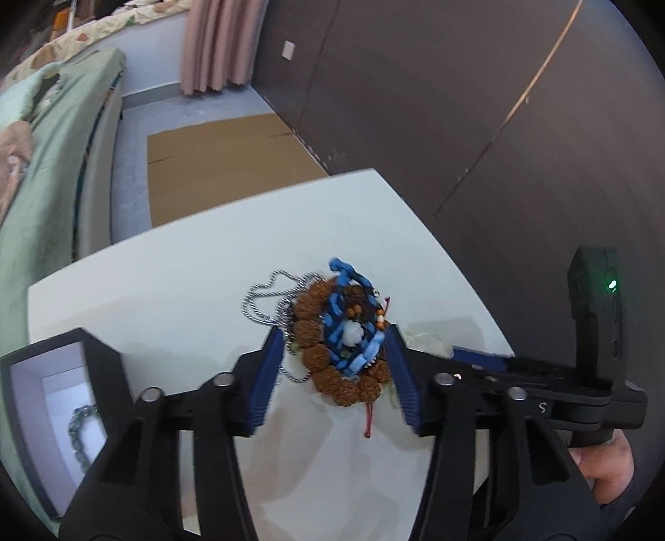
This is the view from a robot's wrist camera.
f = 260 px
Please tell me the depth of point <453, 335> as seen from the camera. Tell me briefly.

8.9 inches.

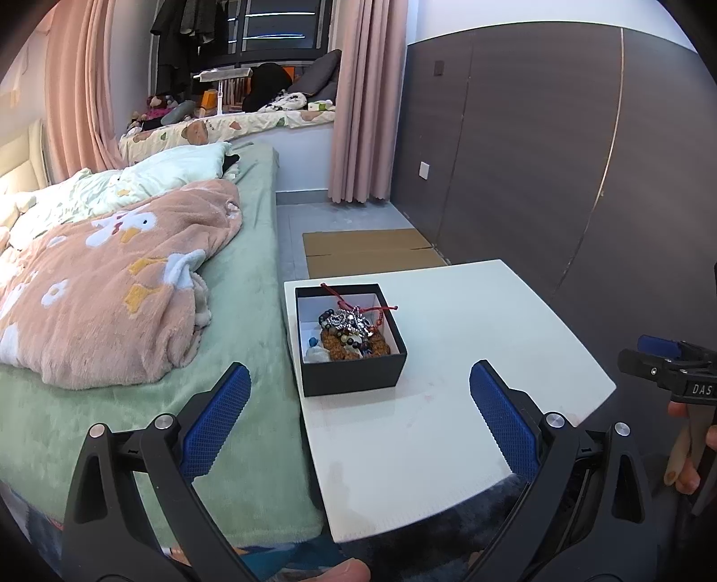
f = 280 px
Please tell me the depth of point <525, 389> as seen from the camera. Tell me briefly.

11.6 inches.

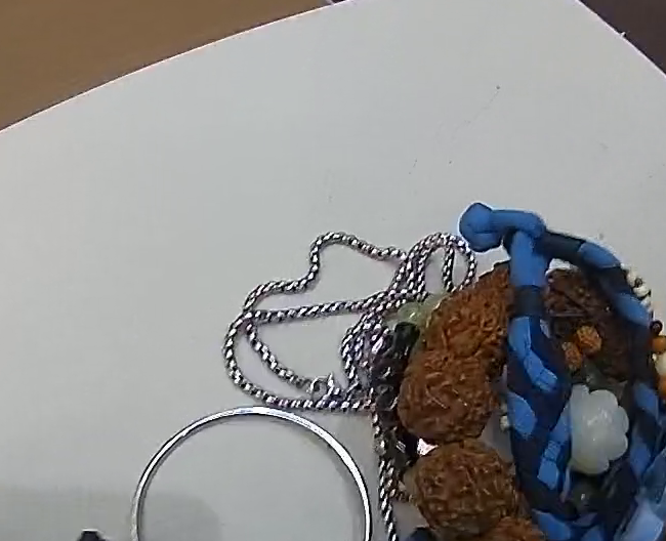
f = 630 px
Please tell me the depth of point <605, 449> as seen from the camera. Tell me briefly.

4.7 inches.

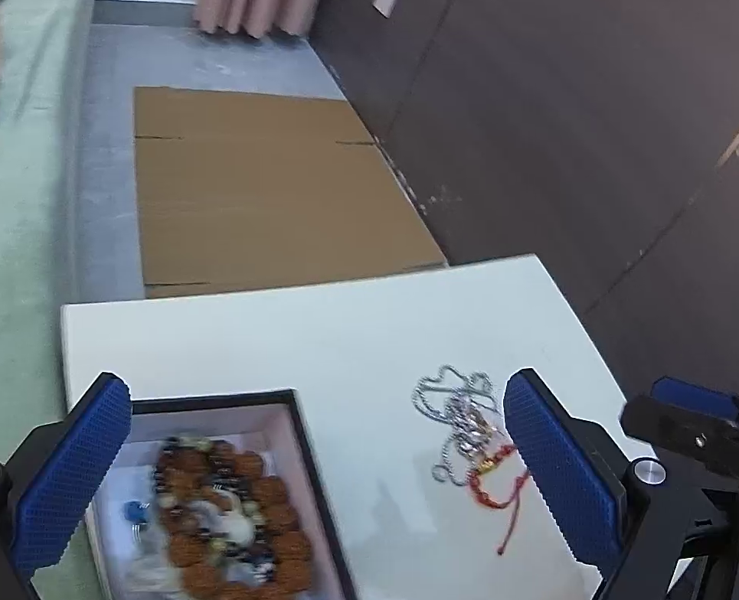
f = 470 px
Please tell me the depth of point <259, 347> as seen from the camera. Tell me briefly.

12.1 inches.

